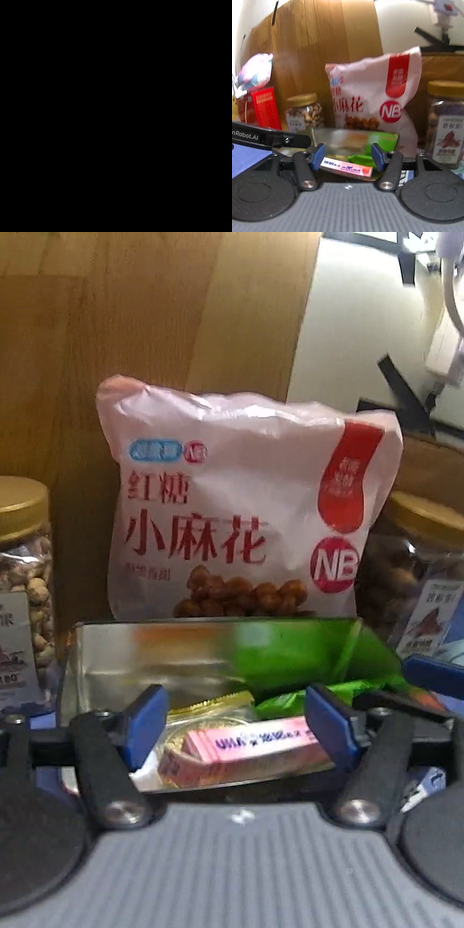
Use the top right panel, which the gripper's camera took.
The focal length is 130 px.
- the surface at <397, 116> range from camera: 9.0 inches.
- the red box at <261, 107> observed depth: 15.6 inches.
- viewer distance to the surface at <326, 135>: 11.7 inches.
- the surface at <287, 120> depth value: 13.8 inches.
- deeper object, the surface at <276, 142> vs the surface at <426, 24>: The surface at <426, 24>.
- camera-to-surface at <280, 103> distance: 19.3 inches.
